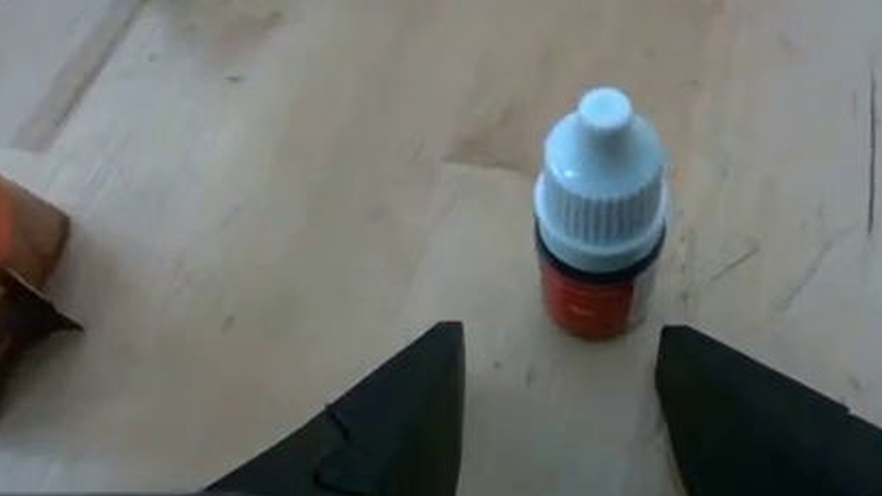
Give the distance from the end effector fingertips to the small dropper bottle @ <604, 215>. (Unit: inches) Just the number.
1.3

